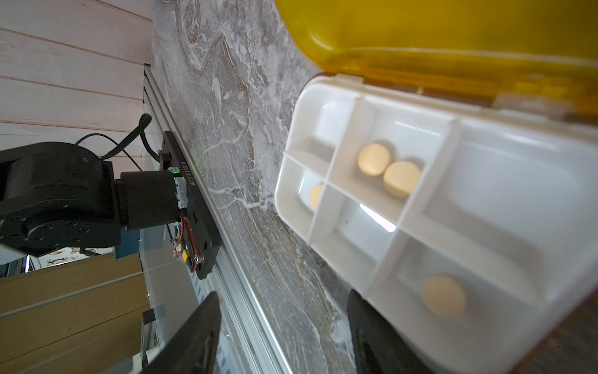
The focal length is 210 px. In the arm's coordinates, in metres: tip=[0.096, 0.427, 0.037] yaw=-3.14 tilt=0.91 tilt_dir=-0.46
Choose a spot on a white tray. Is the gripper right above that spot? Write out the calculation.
White tray: at (495, 221)
Spot straight below the gripper: (322, 283)
Offset right in the picture ≈ 0.062 m
Offset up in the picture ≈ 0.045 m
Picture right, in the arm's axes = (cos(yaw), sin(yaw)) = (cos(-3.14), sin(-3.14)) = (-1.000, -0.002)
Picture up, in the arm's axes = (-sin(yaw), cos(yaw)) = (0.002, -1.000)
Move = offset right × picture right + offset up × picture up = 0.062 × (-1.000, -0.002) + 0.045 × (0.002, -1.000) = (-0.062, -0.045) m
New position = tip + move = (0.096, 0.427) + (-0.062, -0.045) = (0.034, 0.382) m
Distance to move = √((-0.062)² + (-0.045)²) = 0.077 m
Lined up (within 0.02 m)? 0.077 ≥ 0.02, so no
